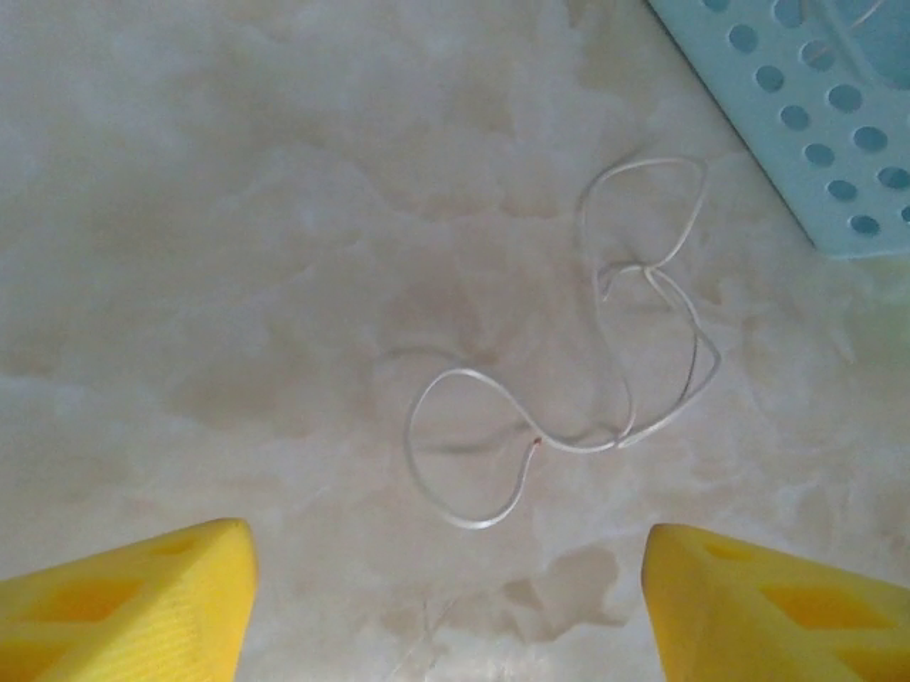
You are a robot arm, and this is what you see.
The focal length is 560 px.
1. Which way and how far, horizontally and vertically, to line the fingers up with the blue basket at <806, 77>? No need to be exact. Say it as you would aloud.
four inches right; three inches up
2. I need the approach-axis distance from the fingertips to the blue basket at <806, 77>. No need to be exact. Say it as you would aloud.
four inches
